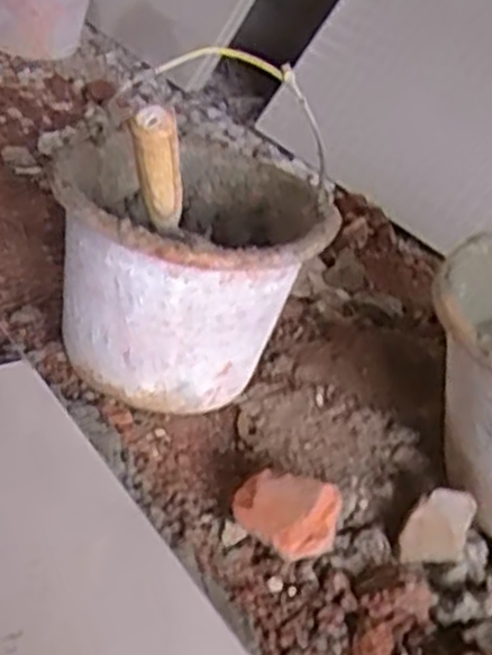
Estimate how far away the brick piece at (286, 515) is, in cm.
68.3
